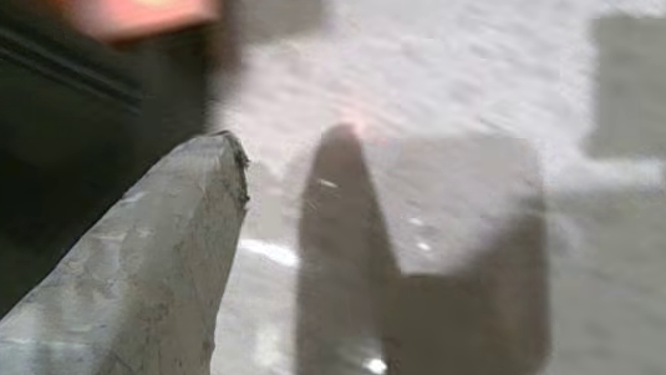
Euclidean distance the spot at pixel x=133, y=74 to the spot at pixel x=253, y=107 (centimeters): 3.0
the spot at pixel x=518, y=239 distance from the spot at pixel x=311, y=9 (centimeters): 6.8
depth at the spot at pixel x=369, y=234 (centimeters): 16.0
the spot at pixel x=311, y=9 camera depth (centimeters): 17.7
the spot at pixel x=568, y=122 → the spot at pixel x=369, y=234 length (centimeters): 4.4
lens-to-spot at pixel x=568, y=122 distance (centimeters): 14.8
